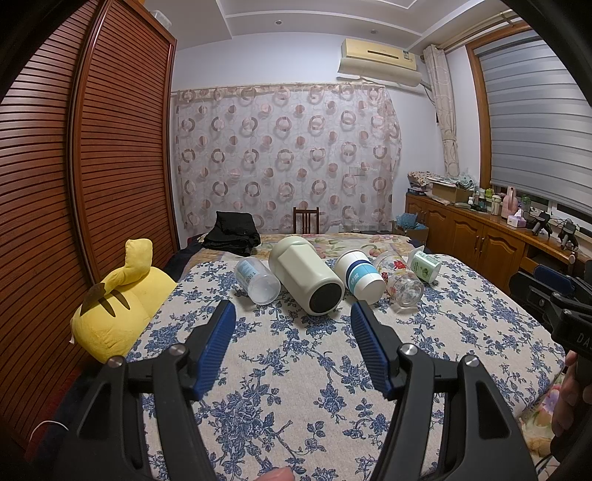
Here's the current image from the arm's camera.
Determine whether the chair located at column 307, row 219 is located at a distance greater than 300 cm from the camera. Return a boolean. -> false
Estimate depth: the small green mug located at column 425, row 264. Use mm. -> Roughly 391 mm from the viewpoint.
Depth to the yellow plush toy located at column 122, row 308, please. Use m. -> The yellow plush toy located at column 122, row 308 sits about 0.462 m away.
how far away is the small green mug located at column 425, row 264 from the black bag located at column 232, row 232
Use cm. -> Just about 108.1 cm.
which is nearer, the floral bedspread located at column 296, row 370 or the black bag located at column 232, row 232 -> Should be the floral bedspread.
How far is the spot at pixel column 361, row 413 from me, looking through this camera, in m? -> 0.170 m.
